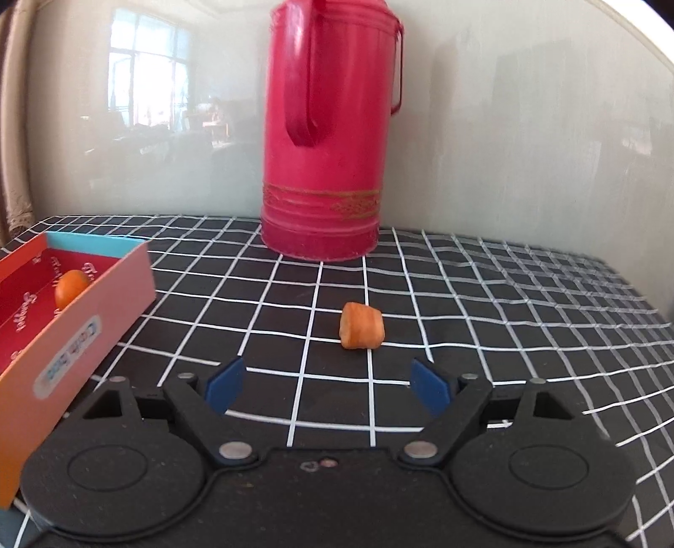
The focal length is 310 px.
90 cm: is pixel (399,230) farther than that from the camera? no
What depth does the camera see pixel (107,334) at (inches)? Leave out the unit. 7.3
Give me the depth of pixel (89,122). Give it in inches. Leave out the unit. 15.1
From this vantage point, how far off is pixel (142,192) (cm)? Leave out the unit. 45.2
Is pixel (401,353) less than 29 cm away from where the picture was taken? yes
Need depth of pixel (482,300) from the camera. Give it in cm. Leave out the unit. 29.1
